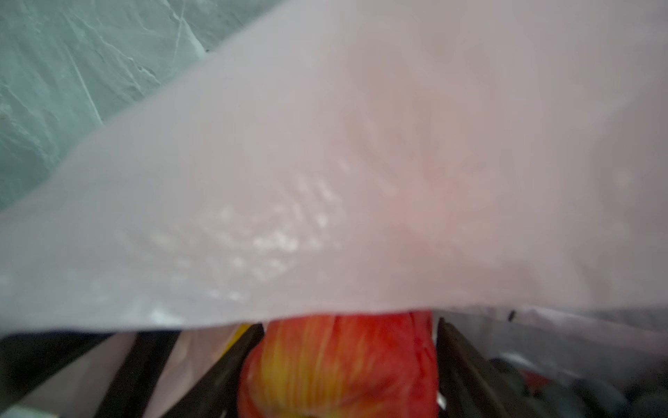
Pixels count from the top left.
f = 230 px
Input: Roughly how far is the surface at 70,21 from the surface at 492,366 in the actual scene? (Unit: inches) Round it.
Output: 11 inches
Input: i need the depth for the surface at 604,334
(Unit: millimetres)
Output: 110 millimetres
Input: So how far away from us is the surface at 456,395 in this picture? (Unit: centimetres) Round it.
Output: 8 centimetres
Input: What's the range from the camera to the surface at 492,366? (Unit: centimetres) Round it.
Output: 7 centimetres
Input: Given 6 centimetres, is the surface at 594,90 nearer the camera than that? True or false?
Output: False
